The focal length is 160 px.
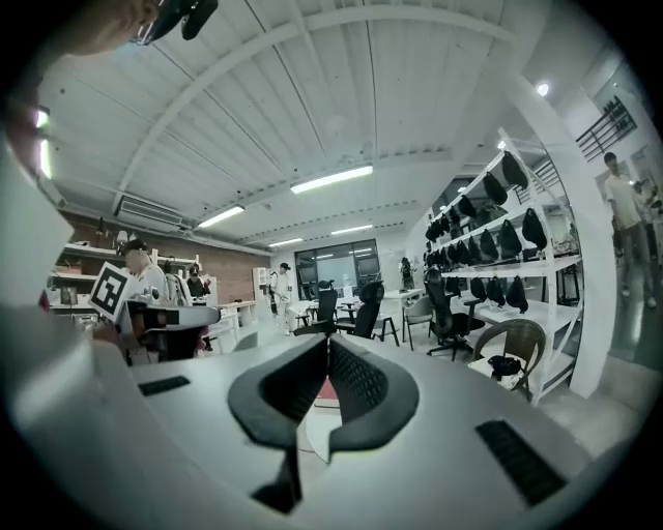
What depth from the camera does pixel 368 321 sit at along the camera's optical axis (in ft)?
3.86

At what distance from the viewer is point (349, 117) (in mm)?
1394

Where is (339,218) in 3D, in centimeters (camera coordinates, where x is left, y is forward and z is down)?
(-20.1, 415.2, -108.6)

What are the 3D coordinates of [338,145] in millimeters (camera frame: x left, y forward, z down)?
(-85, 1820, -1515)

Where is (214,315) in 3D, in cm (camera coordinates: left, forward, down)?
(16.4, 18.3, 7.9)

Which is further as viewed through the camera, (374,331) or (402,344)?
(402,344)

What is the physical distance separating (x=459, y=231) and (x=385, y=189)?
1.80m

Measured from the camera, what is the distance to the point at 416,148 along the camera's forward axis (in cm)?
187.5

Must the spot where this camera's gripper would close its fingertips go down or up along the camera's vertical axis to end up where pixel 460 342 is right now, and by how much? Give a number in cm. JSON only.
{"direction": "down", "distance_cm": 98.9}

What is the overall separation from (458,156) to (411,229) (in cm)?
292.6

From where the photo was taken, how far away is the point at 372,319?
50.17 inches

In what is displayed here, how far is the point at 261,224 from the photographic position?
13.111 feet

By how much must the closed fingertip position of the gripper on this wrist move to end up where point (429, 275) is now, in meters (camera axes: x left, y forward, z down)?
(-1.146, 1.547, 0.145)

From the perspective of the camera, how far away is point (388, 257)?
460.7 centimetres

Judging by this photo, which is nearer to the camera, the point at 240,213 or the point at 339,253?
the point at 240,213

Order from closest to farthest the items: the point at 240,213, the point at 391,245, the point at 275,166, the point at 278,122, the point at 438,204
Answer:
the point at 278,122
the point at 275,166
the point at 240,213
the point at 391,245
the point at 438,204

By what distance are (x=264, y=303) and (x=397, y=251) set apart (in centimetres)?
470.7

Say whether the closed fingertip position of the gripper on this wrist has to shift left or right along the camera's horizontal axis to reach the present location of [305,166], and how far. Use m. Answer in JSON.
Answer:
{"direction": "left", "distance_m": 0.398}

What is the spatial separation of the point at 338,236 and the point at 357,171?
279.2 centimetres

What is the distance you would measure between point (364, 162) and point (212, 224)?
3.79 meters

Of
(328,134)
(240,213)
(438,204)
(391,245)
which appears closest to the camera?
(328,134)

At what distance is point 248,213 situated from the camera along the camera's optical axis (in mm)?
3297

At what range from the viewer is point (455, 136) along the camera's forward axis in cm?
153.0

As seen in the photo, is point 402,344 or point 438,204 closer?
point 402,344

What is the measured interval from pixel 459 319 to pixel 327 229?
3834mm

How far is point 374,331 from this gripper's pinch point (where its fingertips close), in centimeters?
209.0

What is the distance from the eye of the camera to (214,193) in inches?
90.83
